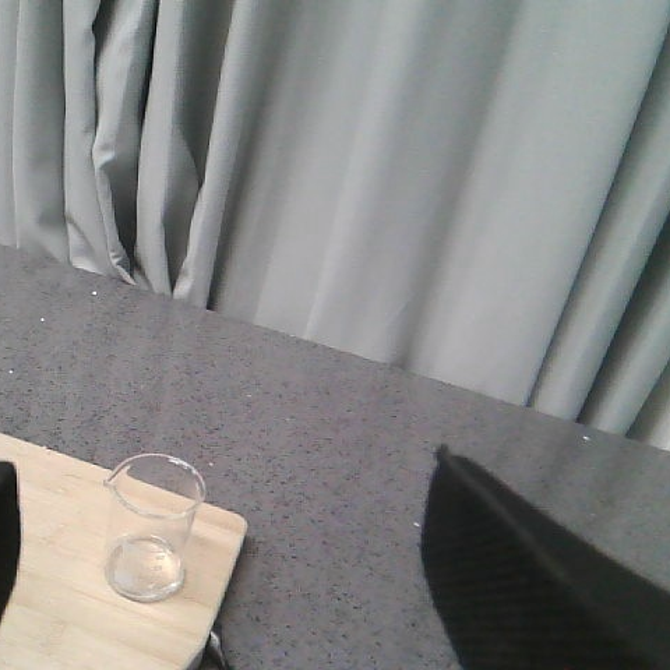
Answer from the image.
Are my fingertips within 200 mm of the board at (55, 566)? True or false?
false
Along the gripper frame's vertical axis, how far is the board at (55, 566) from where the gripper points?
182 mm down
